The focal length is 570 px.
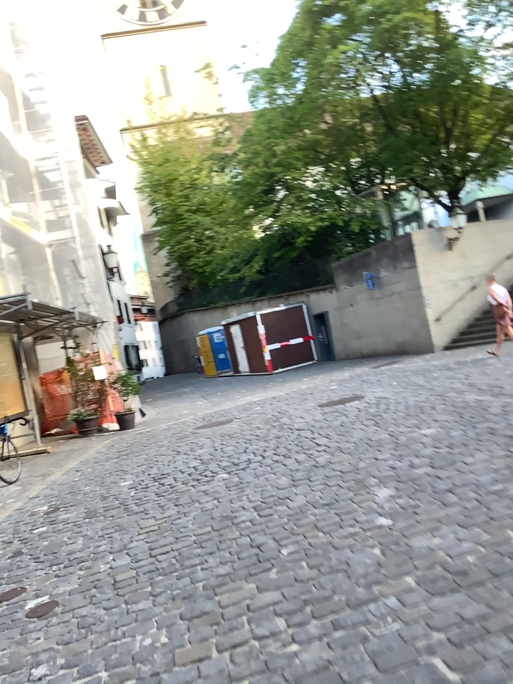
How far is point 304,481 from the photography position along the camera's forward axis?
4742 mm

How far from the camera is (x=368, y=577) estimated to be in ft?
9.19

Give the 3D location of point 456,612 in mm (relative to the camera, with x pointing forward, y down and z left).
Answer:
(2340, 1145, -833)

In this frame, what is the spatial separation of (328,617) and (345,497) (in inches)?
64.9

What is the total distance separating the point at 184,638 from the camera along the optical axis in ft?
8.63

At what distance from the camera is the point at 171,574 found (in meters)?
3.40

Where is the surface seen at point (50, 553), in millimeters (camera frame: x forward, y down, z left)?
(4273, 1648, 1542)

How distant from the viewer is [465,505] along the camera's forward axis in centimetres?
347

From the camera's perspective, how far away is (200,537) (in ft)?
12.9

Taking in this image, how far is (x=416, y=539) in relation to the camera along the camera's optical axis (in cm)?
312

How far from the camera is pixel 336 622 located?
8.05ft

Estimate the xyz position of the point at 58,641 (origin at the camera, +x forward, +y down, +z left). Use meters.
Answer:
(2.87, 1.55, 0.99)

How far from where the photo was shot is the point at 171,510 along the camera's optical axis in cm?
469

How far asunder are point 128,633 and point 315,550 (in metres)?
1.11
